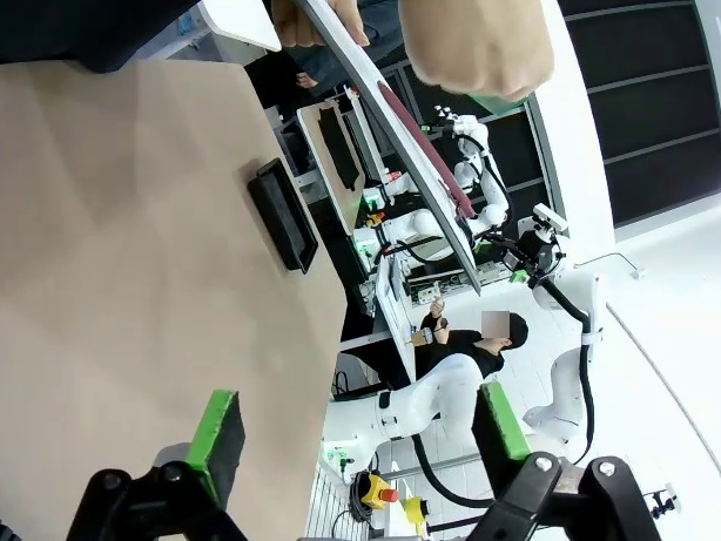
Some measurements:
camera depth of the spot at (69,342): 0.8 ft.
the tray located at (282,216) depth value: 2.4 ft.
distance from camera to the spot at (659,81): 11.5 ft.
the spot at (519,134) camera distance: 14.6 ft.
